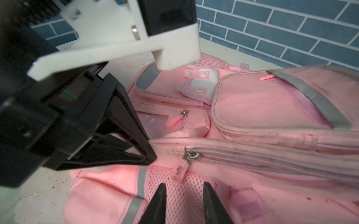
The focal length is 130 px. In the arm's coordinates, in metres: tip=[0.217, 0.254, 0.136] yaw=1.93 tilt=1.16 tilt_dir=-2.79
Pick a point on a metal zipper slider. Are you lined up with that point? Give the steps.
Metal zipper slider: pixel (190, 155)
Where the gripper would land if it went straight down: (180, 197)
Error right in the image ≈ 0.010 m
Error up in the image ≈ 0.029 m
Image right, in the arm's axes = (cos(yaw), sin(yaw)) = (cos(1.93), sin(1.93)) = (-0.352, 0.936)
Image up, in the arm's axes = (-sin(yaw), cos(yaw)) = (-0.936, -0.352)
Move = error right · image right + error up · image up = 0.010 · (-0.352, 0.936) + 0.029 · (-0.936, -0.352) = (-0.031, -0.001) m
Target = tip + move = (0.217, 0.254) + (-0.031, -0.001) = (0.186, 0.253) m
Distance to move = √((-0.031)² + (-0.001)²) = 0.031 m
Lined up (within 0.02 m)? 0.031 ≥ 0.02, so no
